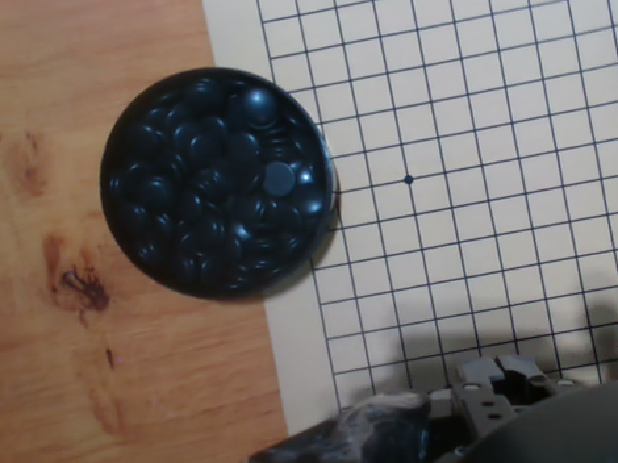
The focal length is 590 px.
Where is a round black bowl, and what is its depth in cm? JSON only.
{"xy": [217, 179], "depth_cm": 34.1}
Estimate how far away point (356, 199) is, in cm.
37.6
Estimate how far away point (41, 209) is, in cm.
38.2
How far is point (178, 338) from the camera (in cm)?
38.2
